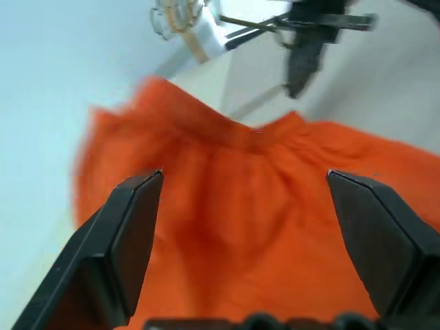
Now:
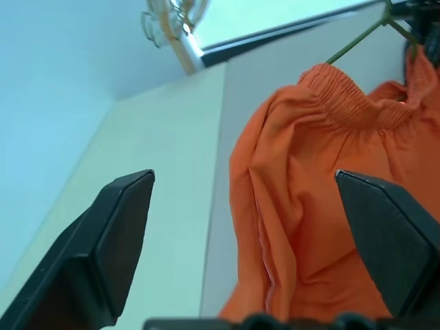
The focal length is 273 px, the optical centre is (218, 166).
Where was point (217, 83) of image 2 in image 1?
[223, 70]
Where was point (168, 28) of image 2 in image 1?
[174, 22]
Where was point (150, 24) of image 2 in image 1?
[158, 19]
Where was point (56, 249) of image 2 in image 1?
on the gripper
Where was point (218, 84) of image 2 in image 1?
[224, 71]
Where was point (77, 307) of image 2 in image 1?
on the gripper
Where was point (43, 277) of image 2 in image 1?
on the gripper
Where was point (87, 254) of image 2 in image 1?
on the gripper
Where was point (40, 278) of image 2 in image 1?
on the gripper
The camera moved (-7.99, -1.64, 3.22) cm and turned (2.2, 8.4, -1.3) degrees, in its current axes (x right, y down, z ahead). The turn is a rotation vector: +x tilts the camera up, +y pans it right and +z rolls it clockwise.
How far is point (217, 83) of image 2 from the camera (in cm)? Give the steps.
Match in image 1: (223, 70)
Lens distortion: small
Corrected for the turn = (223, 70) rotated by (-2.2, -8.4, 1.3) degrees = (185, 81)
Parallax in x = 185 - 217 = -32 px
Pixels from centre = 185 - 218 = -33 px
Depth = (focal length * move right - pixels from centre * move ahead) / parallax = (273 * (-7.99) - (-33) * 3.22) / (-32) = (-2181.27 - (-106.26)) / (-32) = -2075.01 / (-32) = 64.8 cm
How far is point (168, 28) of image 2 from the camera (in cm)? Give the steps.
Match in image 1: (174, 22)
Lens distortion: small
Corrected for the turn = (174, 22) rotated by (-2.2, -8.4, 1.3) degrees = (136, 29)
Parallax in x = 136 - 168 = -32 px
Pixels from centre = 136 - 218 = -82 px
Depth = (focal length * move right - pixels from centre * move ahead) / parallax = (273 * (-7.99) - (-82) * 3.22) / (-32) = (-2181.27 - (-264.04)) / (-32) = -1917.23 / (-32) = 59.9 cm
